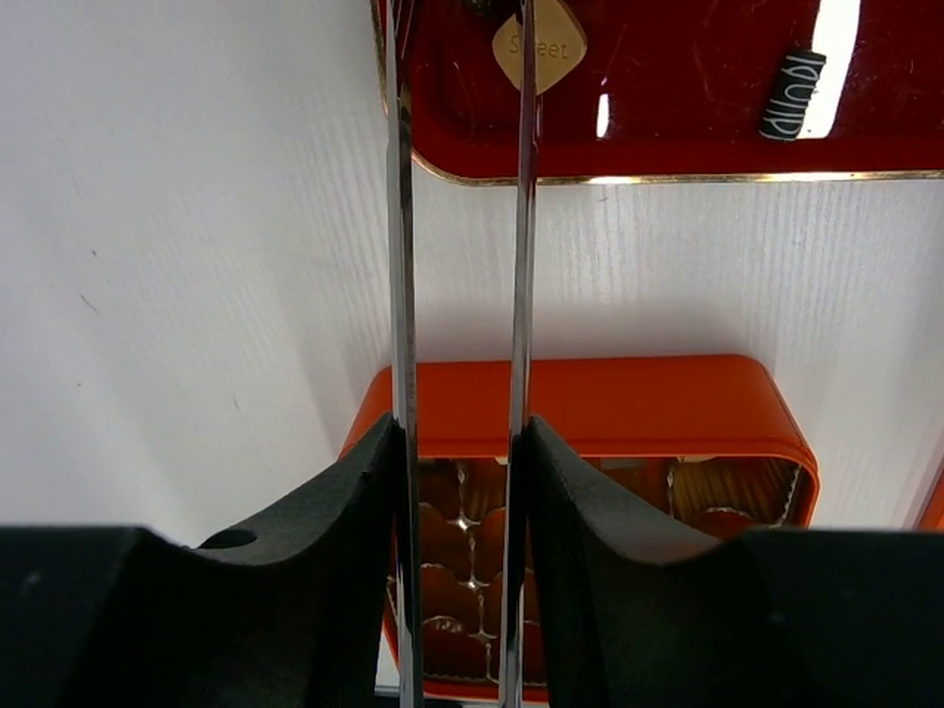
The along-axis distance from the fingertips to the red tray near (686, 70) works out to 10.7cm.
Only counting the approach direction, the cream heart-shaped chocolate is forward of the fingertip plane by 10.6cm.
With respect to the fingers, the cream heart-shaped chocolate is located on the right.
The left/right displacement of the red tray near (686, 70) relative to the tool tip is 7.3cm to the right.
